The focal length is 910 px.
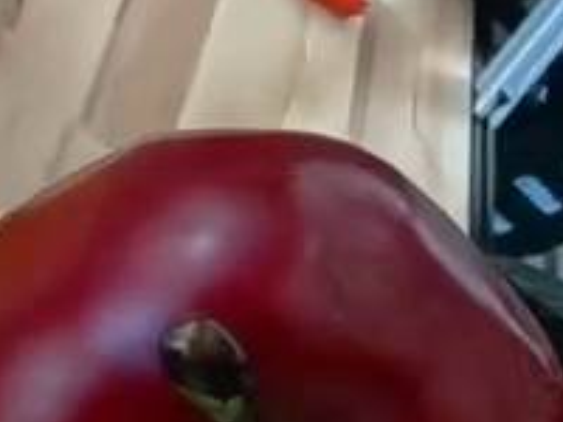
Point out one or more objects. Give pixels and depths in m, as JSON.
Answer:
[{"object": "dark red apple", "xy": [240, 409], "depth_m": 0.072}]

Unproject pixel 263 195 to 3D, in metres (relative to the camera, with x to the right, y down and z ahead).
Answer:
(-0.002, -0.001, 0.080)

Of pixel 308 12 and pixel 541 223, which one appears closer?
pixel 308 12

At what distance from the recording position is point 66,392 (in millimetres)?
72

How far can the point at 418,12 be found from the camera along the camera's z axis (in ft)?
1.807

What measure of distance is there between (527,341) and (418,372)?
14 millimetres

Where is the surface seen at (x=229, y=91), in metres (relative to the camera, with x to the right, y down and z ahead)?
(-0.023, -0.051, 0.387)

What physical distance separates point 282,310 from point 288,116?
34.1cm

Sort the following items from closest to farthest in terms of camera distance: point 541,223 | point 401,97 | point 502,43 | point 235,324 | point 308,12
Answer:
1. point 235,324
2. point 308,12
3. point 401,97
4. point 502,43
5. point 541,223

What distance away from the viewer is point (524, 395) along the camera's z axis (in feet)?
0.272

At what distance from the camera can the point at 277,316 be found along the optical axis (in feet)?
0.247

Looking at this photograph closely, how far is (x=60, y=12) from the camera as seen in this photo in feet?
1.075

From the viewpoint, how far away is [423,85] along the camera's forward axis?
519 mm

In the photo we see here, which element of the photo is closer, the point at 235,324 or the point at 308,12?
the point at 235,324

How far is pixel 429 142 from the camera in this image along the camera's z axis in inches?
19.69

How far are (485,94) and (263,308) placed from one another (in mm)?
507

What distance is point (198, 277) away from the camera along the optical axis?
0.075 metres
